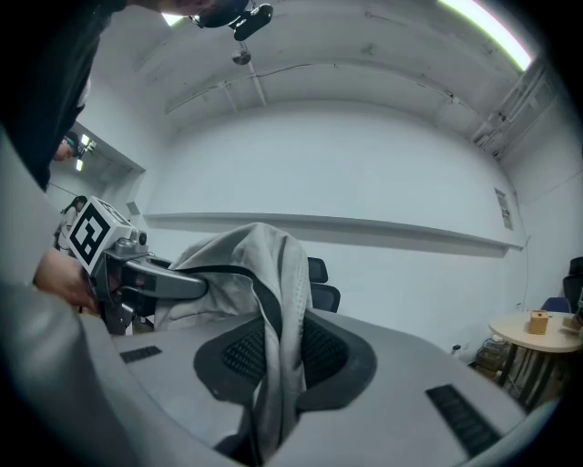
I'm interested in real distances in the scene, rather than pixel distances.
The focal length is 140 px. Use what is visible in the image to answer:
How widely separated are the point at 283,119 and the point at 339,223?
47.72 inches

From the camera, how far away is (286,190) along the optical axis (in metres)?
0.990

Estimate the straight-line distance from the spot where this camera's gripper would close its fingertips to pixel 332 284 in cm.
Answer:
91.1

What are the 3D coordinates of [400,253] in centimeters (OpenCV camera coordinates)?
(83.9, 14.7, 90.2)

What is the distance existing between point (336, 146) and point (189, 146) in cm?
176.9

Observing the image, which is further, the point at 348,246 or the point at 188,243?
the point at 188,243

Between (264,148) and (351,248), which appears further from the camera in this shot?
(264,148)

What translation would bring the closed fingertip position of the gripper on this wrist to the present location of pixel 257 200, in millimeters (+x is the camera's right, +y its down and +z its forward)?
(-255, -309, 894)

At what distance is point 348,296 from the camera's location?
0.877 metres

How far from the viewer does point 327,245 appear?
1.000 meters

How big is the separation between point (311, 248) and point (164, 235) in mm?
1602

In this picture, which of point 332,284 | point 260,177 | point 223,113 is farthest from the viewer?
point 223,113

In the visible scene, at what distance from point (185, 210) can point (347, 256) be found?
1460mm

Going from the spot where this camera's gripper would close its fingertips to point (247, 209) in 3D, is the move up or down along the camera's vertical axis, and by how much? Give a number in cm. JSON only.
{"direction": "up", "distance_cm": 23.9}

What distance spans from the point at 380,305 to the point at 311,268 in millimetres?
576

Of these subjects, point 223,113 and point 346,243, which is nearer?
point 346,243

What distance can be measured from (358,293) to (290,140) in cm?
137.3

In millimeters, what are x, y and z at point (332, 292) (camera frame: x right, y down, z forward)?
(254, 371, 822)

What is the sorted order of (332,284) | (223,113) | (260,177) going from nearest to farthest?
1. (332,284)
2. (260,177)
3. (223,113)

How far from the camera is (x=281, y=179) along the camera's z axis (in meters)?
1.018

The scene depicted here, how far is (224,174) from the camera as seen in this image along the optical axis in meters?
1.110

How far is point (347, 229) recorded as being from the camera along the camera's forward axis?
1012mm

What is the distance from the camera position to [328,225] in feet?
3.414

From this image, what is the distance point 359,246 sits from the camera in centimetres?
96.5

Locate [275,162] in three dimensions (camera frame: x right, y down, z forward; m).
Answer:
(-0.139, -0.595, 1.065)

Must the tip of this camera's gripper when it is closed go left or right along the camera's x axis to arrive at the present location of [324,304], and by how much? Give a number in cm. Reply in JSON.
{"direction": "right", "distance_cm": 21.4}

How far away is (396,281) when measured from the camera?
84.9 centimetres
